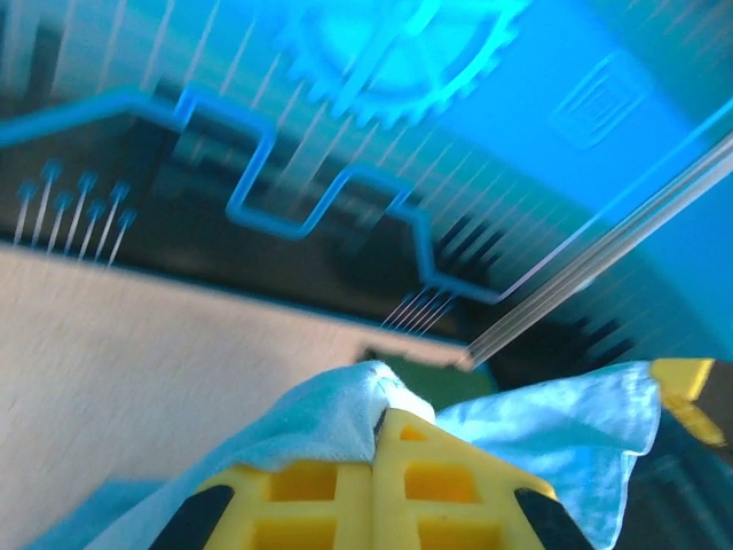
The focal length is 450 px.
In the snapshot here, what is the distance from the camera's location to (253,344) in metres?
0.690

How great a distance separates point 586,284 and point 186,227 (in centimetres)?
75.3

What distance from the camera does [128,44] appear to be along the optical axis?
448mm

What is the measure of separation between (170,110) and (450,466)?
0.542 meters

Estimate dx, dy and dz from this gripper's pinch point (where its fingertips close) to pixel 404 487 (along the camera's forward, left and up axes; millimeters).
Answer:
(-30, -4, 4)

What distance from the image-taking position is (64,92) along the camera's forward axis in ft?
1.528

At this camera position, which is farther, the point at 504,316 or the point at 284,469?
the point at 504,316

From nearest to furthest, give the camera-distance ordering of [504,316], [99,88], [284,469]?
[284,469]
[99,88]
[504,316]

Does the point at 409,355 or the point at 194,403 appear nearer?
the point at 194,403

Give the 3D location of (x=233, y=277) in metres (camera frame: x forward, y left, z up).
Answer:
(0.718, 0.215, -0.006)

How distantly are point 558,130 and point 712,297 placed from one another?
0.379 m

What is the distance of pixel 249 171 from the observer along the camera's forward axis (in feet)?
1.921

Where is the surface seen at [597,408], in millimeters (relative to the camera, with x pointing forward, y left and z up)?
(326, -170, -99)

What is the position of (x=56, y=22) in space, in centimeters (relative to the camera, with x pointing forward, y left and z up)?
(42.2, 29.6, 24.1)

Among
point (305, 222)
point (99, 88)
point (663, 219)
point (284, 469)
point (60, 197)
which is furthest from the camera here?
point (663, 219)

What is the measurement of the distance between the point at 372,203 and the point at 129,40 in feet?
1.188

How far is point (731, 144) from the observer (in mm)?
728

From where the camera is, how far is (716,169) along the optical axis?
73.9 centimetres

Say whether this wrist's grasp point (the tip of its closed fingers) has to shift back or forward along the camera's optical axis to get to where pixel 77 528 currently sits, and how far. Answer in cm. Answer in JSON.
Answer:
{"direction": "forward", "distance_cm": 32.9}

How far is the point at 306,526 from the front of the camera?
57 millimetres

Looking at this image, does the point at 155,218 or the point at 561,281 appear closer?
the point at 155,218

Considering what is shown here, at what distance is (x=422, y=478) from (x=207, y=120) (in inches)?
21.24

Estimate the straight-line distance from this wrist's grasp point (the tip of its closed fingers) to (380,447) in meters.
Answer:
0.020

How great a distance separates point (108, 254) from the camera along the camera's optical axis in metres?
0.628

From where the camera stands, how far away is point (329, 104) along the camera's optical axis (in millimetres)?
546

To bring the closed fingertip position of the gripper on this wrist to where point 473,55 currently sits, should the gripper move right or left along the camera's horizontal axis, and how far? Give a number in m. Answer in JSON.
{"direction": "right", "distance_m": 0.130}

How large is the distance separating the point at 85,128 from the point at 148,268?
227 mm
